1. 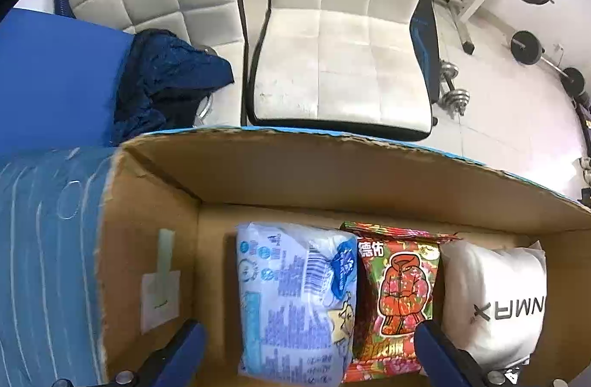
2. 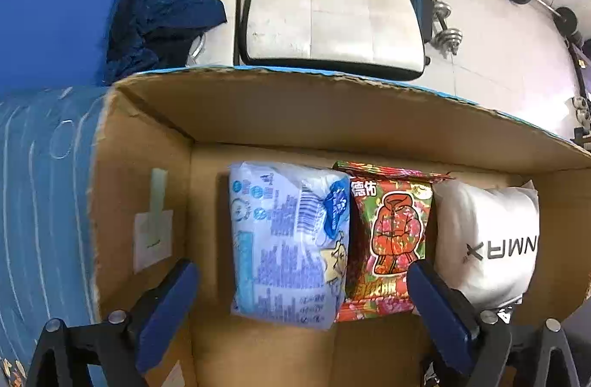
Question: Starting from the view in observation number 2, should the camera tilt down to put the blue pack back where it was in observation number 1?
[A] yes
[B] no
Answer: B

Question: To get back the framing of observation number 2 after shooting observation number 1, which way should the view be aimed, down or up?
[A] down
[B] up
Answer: A

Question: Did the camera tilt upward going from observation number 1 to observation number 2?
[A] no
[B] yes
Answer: A

